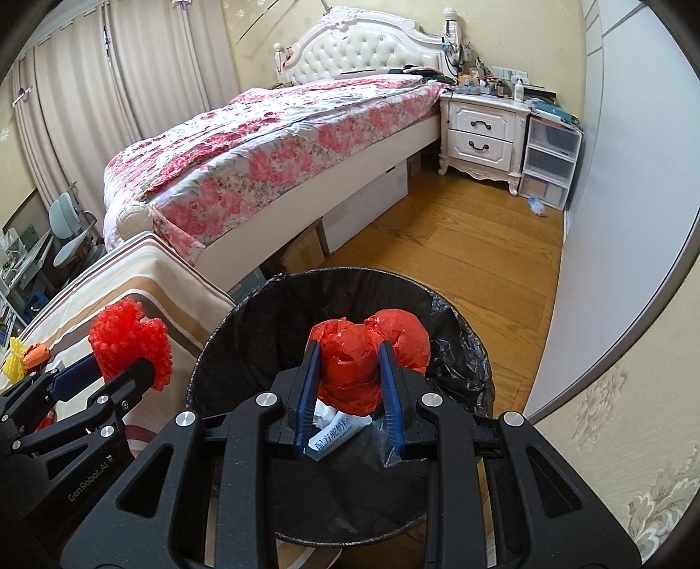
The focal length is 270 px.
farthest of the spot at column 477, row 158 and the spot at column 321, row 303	The spot at column 477, row 158.
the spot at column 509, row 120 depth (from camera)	1.086 metres.
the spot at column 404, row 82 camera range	1.105 metres.
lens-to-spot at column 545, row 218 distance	1.189 metres.
